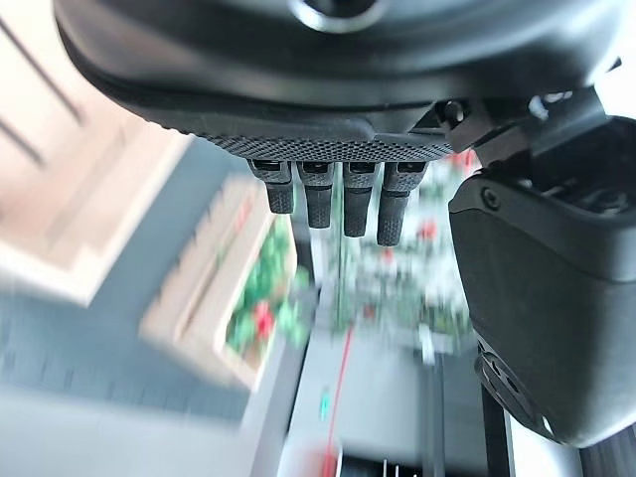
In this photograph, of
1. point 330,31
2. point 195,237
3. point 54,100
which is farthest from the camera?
point 195,237

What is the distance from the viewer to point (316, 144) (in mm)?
84

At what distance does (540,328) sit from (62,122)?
36.4 centimetres

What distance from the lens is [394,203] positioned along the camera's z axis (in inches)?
6.05

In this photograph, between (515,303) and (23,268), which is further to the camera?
(23,268)

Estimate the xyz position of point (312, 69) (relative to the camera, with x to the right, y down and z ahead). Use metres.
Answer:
(-0.003, -0.028, 0.048)

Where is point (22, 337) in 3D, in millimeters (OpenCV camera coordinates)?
(-305, 88, 292)

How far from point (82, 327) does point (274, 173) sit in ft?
1.221

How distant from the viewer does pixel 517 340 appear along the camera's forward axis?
84 millimetres

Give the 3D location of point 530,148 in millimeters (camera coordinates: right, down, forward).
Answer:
(38, -19, 58)

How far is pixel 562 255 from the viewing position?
2.35 inches

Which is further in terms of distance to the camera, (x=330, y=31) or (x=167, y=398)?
(x=167, y=398)

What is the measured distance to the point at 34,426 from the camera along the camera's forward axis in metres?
0.323

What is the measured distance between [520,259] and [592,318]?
1.8cm

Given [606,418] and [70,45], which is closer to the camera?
[70,45]

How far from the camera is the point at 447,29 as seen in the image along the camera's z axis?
43mm

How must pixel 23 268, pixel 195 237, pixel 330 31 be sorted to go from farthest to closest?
1. pixel 195 237
2. pixel 23 268
3. pixel 330 31

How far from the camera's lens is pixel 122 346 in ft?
1.372

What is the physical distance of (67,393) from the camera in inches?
13.88

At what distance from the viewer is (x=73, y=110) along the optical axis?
267mm

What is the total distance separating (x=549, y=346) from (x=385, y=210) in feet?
0.330

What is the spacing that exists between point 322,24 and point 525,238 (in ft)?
0.189

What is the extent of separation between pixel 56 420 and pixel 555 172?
0.518m
